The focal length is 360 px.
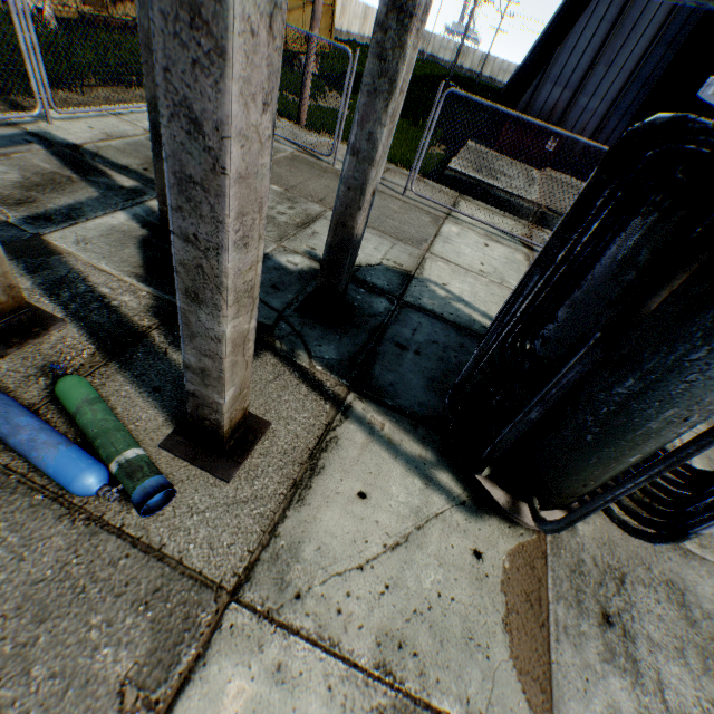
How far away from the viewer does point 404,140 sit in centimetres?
1272

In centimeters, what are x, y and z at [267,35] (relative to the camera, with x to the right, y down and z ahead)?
(-31, -110, 122)

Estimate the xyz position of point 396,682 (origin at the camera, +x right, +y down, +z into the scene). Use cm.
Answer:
(24, 194, 213)

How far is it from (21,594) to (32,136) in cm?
688

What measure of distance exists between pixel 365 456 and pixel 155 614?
1.76m

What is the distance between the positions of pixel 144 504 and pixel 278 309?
100 inches

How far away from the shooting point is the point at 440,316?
5121 mm

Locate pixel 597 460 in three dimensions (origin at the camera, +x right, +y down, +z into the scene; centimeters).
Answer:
(169, 72, 251)

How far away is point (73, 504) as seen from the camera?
7.64 ft

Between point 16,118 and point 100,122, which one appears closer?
point 16,118

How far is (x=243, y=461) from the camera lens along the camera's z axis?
2.80 meters

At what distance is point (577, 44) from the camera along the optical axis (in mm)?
11727

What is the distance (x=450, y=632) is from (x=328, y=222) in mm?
5873

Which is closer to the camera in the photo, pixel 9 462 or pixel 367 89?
pixel 9 462

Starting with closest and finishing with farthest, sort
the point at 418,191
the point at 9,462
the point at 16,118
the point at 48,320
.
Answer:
the point at 9,462 → the point at 48,320 → the point at 16,118 → the point at 418,191

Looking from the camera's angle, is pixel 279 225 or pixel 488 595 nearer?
pixel 488 595

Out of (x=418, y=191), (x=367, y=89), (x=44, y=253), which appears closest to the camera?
(x=367, y=89)

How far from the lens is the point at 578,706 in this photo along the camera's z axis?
90.0 inches

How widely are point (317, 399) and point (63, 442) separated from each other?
6.30 ft

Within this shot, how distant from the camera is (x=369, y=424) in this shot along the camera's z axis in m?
3.43

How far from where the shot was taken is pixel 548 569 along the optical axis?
2881 mm

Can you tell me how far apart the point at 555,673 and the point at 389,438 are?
1.95m

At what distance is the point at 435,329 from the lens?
15.9 ft
